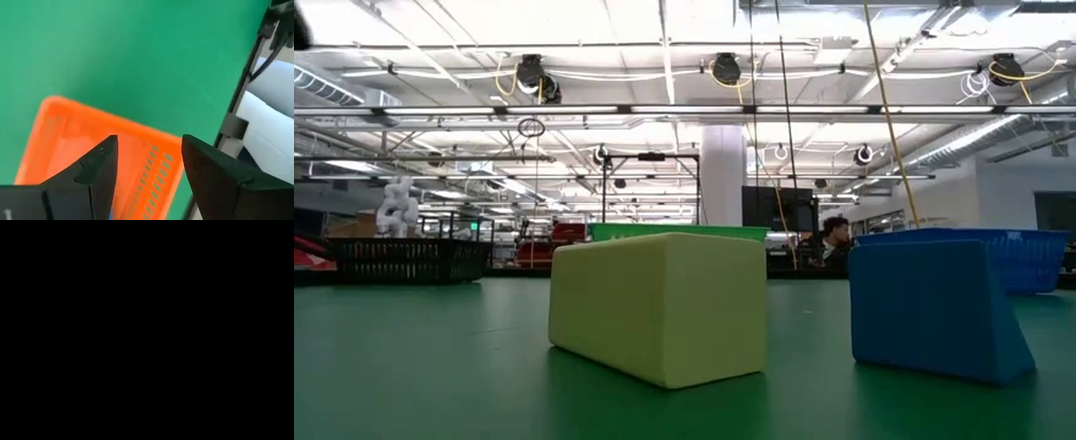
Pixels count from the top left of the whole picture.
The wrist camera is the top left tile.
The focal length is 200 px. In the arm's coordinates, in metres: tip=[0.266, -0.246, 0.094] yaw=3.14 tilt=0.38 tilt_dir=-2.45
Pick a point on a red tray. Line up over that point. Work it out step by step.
Red tray: pixel (71, 147)
Spot straight below the gripper: (111, 119)
Gap right in the image ≈ -0.041 m
Gap up in the image ≈ -0.025 m
Image right, in the arm's axes = (cos(yaw), sin(yaw)) = (cos(3.14), sin(3.14)) = (-1.000, 0.002)
Image up, in the arm's axes = (-sin(yaw), cos(yaw)) = (-0.002, -1.000)
Move = gap right * image right + gap up * image up = -0.041 * (-1.000, 0.002) + (-0.025) * (-0.002, -1.000) = (0.041, 0.025) m
New position = tip + move = (0.266, -0.246) + (0.041, 0.025) = (0.307, -0.221) m
Length of the move = sqrt(0.041^2 + 0.025^2) = 0.048 m
Lined up to begin with (within 0.02 m)? 0.048 >= 0.02, so no
